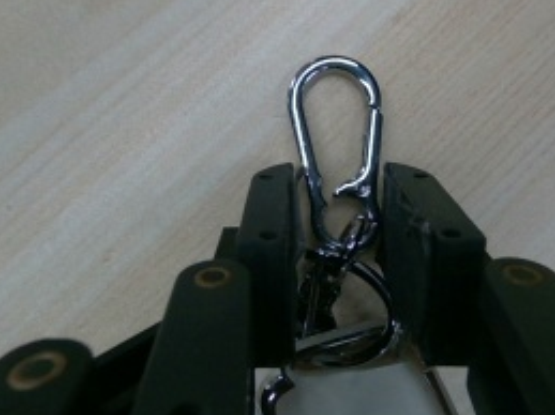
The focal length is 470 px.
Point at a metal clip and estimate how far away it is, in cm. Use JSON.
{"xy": [361, 189], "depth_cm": 9.4}
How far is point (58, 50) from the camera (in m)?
0.112
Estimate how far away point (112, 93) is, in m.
0.112
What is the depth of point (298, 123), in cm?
10.9
